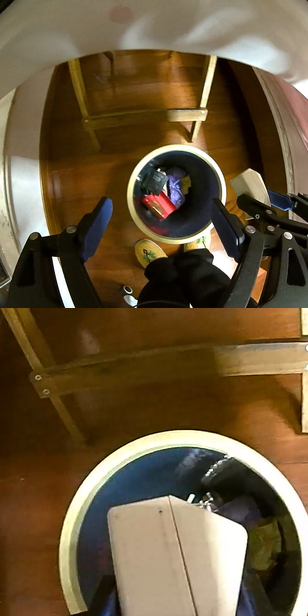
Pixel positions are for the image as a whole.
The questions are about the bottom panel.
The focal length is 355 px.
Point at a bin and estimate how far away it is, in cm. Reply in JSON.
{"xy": [80, 499], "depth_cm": 35.0}
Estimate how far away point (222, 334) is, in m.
0.614
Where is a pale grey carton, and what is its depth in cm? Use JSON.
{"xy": [179, 582], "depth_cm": 11.4}
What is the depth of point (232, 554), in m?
0.119
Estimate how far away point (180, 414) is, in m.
0.602
